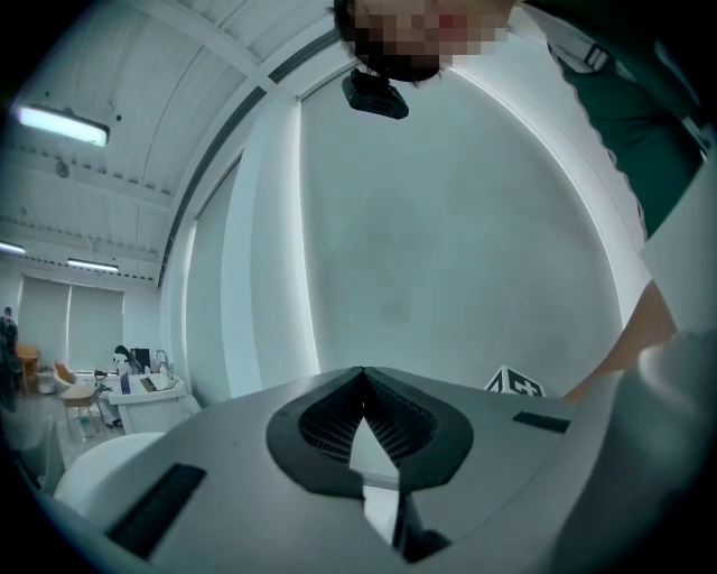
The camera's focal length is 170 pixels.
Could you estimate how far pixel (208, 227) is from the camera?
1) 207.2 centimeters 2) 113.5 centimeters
2)
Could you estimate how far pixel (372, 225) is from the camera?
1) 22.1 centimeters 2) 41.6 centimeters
2)
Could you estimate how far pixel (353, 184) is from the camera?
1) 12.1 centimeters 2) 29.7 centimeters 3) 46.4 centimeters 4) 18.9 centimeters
3)
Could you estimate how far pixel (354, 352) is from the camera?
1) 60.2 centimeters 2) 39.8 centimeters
2)
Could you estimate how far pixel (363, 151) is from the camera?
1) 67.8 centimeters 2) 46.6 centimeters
2)
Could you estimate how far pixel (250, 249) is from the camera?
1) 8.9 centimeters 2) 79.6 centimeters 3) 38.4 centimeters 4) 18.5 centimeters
3)
